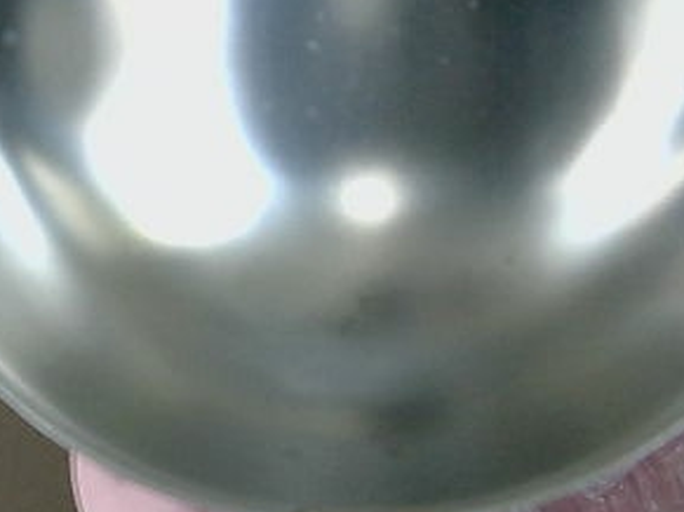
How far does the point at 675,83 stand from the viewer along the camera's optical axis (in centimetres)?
12.5

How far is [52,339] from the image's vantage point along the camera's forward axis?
0.114m

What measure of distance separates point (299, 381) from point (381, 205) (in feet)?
0.071

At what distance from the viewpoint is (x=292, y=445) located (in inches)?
4.36

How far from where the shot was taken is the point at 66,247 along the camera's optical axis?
0.381 feet

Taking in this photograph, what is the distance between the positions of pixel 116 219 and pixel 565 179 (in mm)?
49

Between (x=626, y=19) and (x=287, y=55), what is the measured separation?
3.7 centimetres

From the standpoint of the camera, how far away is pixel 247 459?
0.110m

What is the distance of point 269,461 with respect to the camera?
109 mm

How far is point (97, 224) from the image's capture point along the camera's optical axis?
0.117m

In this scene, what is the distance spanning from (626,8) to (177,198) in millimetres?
54

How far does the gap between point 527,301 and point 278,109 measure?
0.035 meters

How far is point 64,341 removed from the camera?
114 mm

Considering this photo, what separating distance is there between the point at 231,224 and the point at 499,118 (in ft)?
0.105

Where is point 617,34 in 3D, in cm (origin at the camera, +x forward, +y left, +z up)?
(12.5, -3.0, 2.4)

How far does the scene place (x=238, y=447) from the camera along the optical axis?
0.111 m

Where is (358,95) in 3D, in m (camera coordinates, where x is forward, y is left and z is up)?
(0.124, -0.002, 0.018)

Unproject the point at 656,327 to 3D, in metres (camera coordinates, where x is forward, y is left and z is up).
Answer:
(0.118, -0.033, -0.008)
